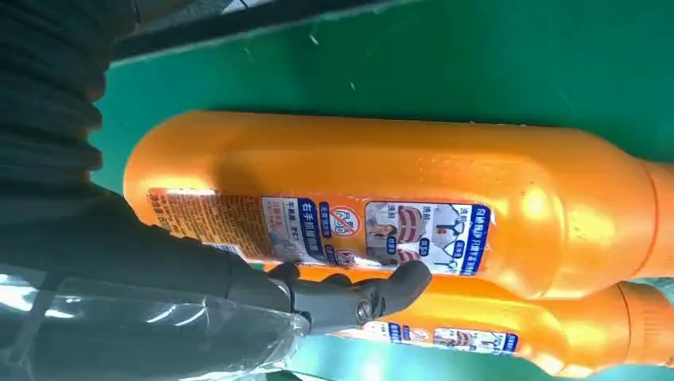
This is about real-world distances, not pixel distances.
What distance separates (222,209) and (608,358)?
242 mm

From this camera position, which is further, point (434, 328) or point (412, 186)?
point (434, 328)

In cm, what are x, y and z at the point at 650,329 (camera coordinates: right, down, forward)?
(18.5, 8.1, 20.0)

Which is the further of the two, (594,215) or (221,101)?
(221,101)

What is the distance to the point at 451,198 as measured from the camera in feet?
0.50

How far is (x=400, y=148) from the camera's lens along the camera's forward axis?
16.1 centimetres

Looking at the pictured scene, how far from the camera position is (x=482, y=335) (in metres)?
0.22

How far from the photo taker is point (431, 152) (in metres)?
0.16

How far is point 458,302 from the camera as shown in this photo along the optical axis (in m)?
0.22

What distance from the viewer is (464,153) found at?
15.4 centimetres

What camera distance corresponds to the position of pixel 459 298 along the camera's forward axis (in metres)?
0.22

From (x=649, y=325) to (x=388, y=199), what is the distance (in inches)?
7.17

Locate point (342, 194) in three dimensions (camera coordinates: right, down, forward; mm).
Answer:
(3, 1, 164)

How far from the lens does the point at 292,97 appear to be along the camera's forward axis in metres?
0.20

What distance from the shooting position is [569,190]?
139mm

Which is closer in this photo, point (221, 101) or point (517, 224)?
point (517, 224)

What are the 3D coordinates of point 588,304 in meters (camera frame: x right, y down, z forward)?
(0.151, 0.067, 0.203)

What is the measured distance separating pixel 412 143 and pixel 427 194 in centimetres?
2.6

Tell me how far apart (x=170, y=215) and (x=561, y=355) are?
24.6 centimetres

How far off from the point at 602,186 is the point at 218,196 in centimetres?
17.4
